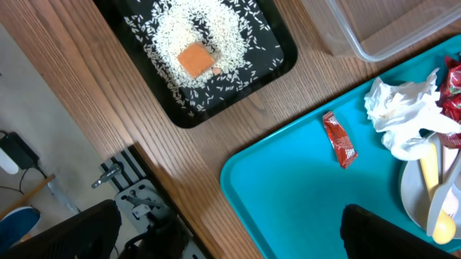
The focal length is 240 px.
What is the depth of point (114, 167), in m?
0.35
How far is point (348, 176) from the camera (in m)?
0.36
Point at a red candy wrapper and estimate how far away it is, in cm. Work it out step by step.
Pixel: (346, 154)
Opposite edges: (331, 143), (346, 135)
Apparent span = √((346 - 331)² + (143 - 135)²) = 17 px
True span ≈ 2.3 cm
Distance = focal length · true span / apparent span = 240 · 2.3 / 17 = 32.5 cm
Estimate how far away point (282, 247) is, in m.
0.39
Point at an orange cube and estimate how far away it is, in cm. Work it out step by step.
Pixel: (196, 60)
Opposite edges: (187, 48), (204, 71)
Apparent span = √((204 - 187)² + (71 - 48)²) = 29 px
True span ≈ 3.8 cm
Distance = focal length · true span / apparent span = 240 · 3.8 / 29 = 31.4 cm
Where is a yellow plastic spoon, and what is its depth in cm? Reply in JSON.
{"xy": [445, 226], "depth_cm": 33.8}
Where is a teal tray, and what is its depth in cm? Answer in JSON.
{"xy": [289, 188], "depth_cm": 36.6}
